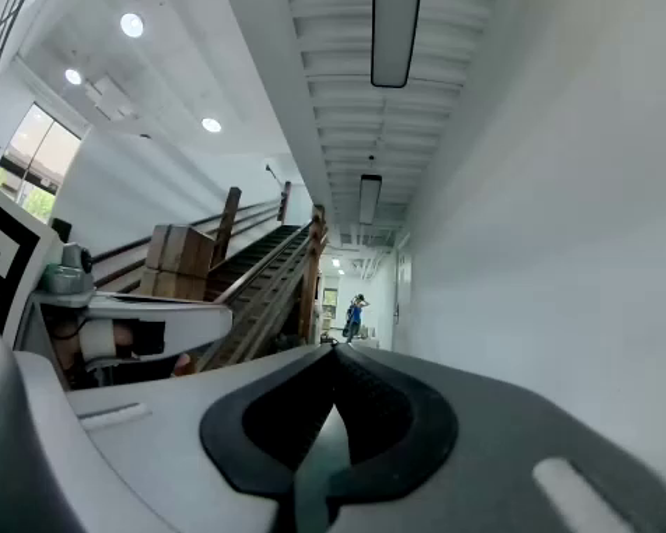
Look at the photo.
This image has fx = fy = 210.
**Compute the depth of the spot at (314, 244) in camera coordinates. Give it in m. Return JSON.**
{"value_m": 2.69}

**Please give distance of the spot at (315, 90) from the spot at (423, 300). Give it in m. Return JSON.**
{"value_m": 2.15}

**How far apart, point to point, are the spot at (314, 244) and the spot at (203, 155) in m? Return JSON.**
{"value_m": 2.11}

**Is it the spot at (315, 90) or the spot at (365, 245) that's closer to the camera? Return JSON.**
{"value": "spot at (315, 90)"}

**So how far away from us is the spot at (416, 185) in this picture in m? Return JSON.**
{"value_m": 2.42}

